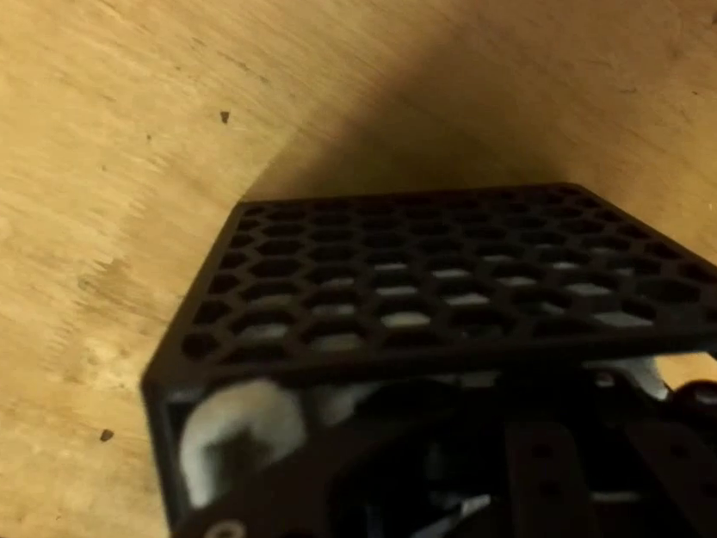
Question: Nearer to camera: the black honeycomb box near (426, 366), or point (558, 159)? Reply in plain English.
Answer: Of point (558, 159) and the black honeycomb box near (426, 366), the one nearer the lens is the black honeycomb box near (426, 366).

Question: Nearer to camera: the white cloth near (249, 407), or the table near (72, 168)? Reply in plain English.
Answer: Of the table near (72, 168) and the white cloth near (249, 407), the one nearer the lens is the white cloth.

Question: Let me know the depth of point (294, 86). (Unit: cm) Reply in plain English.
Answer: Measured from the camera, point (294, 86) is 22.9 centimetres away.

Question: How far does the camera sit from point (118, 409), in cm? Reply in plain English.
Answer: Measured from the camera, point (118, 409) is 27.2 centimetres away.

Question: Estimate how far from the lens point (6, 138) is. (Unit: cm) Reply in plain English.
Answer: The depth of point (6, 138) is 23.2 centimetres.

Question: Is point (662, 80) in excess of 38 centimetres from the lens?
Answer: No.

